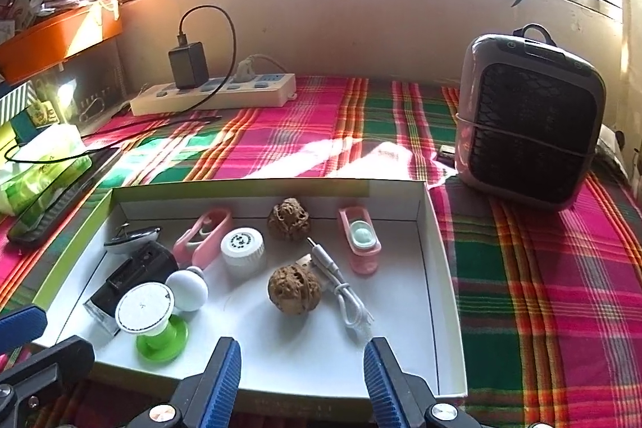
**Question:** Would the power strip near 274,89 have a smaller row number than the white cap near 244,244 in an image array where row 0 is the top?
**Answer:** yes

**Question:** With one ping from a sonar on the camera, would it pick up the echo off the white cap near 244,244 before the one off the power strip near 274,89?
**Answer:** yes

